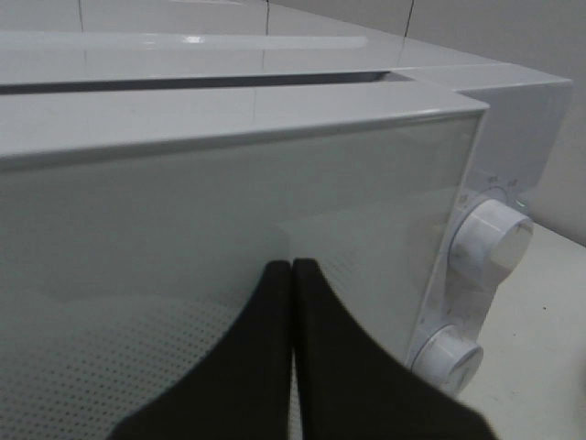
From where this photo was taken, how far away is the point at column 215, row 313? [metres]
0.118m
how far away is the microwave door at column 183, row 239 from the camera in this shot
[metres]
0.102m
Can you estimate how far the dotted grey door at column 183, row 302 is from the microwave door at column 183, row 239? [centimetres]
1.8cm
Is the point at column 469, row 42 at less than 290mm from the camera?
no
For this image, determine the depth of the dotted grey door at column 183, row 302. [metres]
0.110m
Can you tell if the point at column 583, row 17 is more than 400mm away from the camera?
yes
